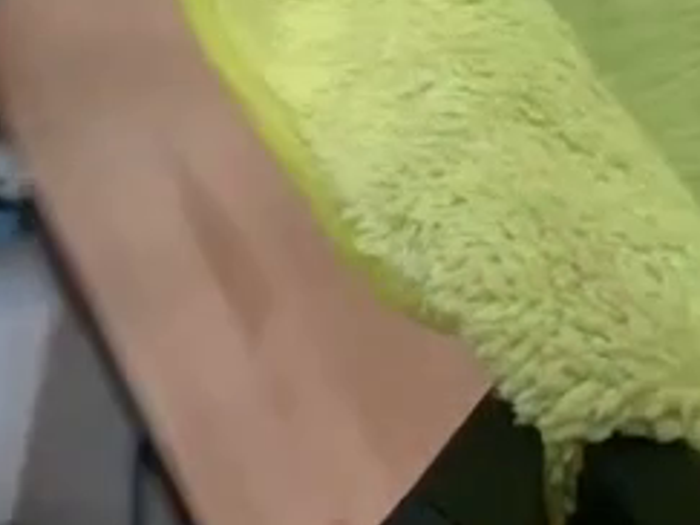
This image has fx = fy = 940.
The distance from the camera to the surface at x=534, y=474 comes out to 7.7 centimetres.
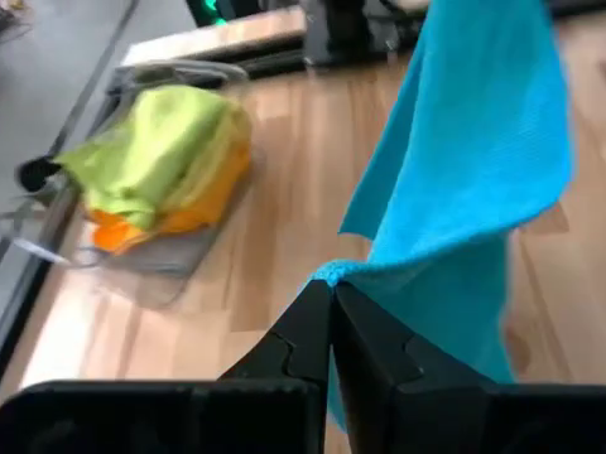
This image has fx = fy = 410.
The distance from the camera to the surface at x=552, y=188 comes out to 13.7 centimetres.
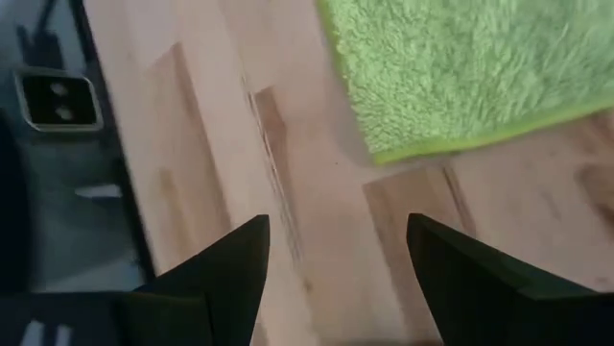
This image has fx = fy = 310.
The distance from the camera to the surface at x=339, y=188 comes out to 14.8 centimetres.
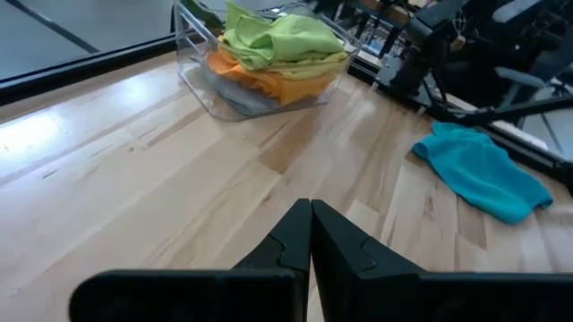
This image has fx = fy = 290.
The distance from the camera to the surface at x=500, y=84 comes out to 52.3 centimetres.
